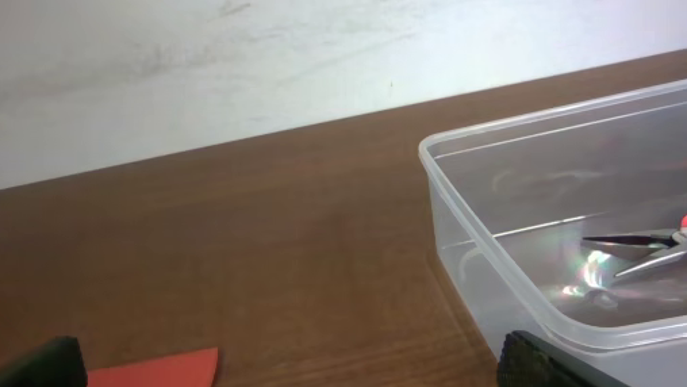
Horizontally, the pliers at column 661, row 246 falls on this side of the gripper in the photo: right
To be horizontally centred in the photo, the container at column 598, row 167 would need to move left.
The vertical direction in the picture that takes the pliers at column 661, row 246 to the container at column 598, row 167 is up.
